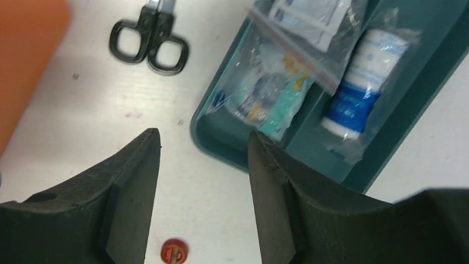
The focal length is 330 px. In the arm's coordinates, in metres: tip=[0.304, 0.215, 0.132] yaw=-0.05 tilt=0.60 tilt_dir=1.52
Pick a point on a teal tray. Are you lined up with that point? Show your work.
Teal tray: at (203, 135)
Spot straight below the gripper: (205, 75)
Gap right in the image ≈ -0.002 m
Gap up in the image ≈ -0.048 m
Image right, in the arm's axes = (cos(yaw), sin(yaw)) = (cos(-0.05), sin(-0.05)) = (0.999, -0.050)
Image up, in the arm's axes = (-sin(yaw), cos(yaw)) = (0.050, 0.999)
Move = gap right × image right + gap up × image up = -0.002 × (0.999, -0.050) + (-0.048) × (0.050, 0.999) = (-0.004, -0.048) m
Goal = tip + move = (0.304, 0.215) + (-0.004, -0.048) = (0.300, 0.167) m
Distance to move = √((-0.004)² + (-0.048)²) = 0.048 m
Lined up (within 0.02 m)? 0.048 ≥ 0.02, so no
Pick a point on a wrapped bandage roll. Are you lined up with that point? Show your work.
Wrapped bandage roll: at (361, 84)
Spot straight below the gripper: (205, 75)
Gap right in the image ≈ 0.115 m
Gap up in the image ≈ -0.001 m
Image right, in the arm's axes = (cos(yaw), sin(yaw)) = (cos(-0.05), sin(-0.05)) = (0.999, -0.050)
Image up, in the arm's axes = (-sin(yaw), cos(yaw)) = (0.050, 0.999)
Move = gap right × image right + gap up × image up = 0.115 × (0.999, -0.050) + (-0.001) × (0.050, 0.999) = (0.115, -0.007) m
Goal = tip + move = (0.304, 0.215) + (0.115, -0.007) = (0.419, 0.208) m
Distance to move = √(0.115² + (-0.007)²) = 0.115 m
Lined up (within 0.02 m)? 0.115 ≥ 0.02, so no
